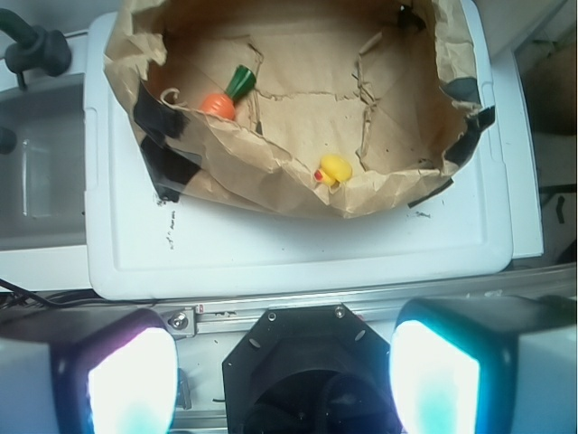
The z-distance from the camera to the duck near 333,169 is 0.27 m.
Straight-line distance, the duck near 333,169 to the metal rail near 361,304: 0.12 m.
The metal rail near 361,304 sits 0.27 m from the camera.
